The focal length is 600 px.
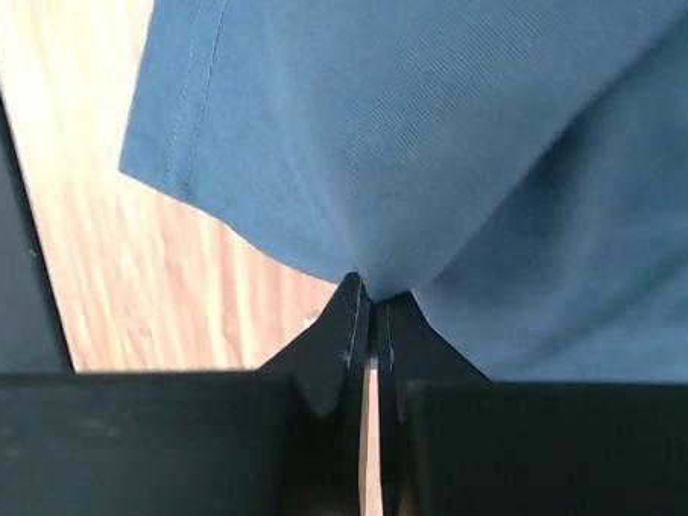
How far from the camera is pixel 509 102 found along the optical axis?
0.427 feet

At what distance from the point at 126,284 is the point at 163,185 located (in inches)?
1.82

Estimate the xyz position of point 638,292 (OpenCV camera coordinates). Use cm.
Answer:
(8.6, 1.0, 16.8)

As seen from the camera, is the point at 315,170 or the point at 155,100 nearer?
the point at 315,170

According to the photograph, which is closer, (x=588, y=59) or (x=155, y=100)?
(x=588, y=59)

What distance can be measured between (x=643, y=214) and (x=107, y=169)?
0.526 ft

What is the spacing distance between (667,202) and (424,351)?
99 millimetres

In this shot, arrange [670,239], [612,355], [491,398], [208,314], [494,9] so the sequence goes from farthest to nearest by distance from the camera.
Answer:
[208,314] > [612,355] > [670,239] > [494,9] > [491,398]

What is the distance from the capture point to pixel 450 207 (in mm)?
136

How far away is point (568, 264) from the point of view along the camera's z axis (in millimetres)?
165

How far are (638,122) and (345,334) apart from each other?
0.097 metres

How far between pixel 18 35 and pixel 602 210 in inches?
6.78

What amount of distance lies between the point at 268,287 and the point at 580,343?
10.2 cm

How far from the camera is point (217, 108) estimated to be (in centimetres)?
16.7

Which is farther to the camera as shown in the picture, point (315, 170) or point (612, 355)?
point (612, 355)

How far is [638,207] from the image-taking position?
155 mm

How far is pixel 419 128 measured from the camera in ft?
0.428

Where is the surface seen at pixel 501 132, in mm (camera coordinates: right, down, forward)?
(36, -29, 133)

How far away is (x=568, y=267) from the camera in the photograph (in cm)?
16.6

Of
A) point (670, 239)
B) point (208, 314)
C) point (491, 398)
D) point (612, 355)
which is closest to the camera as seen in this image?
point (491, 398)

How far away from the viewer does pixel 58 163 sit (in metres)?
0.192

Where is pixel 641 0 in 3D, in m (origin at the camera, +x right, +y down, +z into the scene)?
(0.066, -0.057, 0.123)

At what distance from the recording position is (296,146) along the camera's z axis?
0.146 m
